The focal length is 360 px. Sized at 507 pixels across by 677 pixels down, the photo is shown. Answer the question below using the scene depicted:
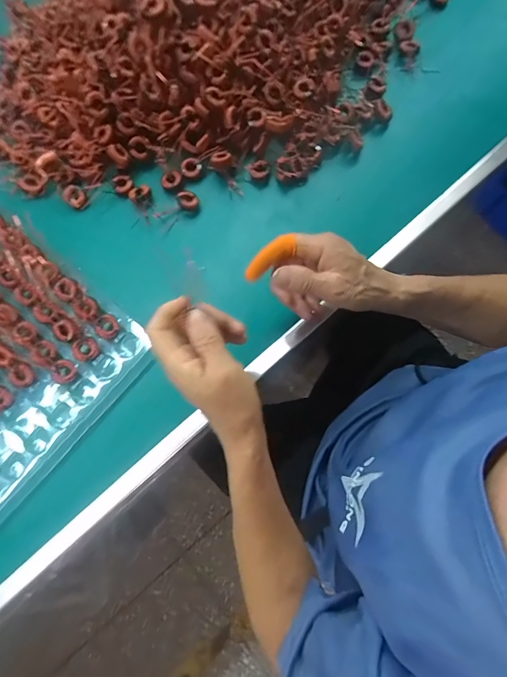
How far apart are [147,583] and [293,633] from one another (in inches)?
33.81

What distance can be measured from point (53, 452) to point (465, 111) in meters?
1.00

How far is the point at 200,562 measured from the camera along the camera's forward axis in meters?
1.00

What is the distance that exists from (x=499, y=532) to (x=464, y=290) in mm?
258

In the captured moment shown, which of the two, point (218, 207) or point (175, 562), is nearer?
point (218, 207)

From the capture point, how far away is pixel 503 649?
0.16 m

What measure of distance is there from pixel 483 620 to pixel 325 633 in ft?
0.51

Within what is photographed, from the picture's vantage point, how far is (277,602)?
314 millimetres

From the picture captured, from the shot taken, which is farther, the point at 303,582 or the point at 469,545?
the point at 303,582

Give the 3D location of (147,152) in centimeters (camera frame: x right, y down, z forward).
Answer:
(-13.2, -23.1, 44.3)

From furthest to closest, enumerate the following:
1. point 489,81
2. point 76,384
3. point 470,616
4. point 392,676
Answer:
point 489,81
point 76,384
point 392,676
point 470,616

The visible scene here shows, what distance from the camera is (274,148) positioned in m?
0.47

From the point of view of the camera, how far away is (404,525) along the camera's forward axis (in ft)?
0.80

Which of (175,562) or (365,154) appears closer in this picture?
(365,154)

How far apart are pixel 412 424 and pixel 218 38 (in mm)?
469

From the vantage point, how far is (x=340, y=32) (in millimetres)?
439

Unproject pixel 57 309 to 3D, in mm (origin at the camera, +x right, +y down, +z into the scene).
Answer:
(-223, -33, 407)

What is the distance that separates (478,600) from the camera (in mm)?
180

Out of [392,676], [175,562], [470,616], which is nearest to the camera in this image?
[470,616]

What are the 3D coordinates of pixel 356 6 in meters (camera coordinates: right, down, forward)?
(0.134, -0.429, 0.463)

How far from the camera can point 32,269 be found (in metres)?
0.42

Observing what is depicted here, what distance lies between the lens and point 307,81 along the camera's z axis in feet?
1.42
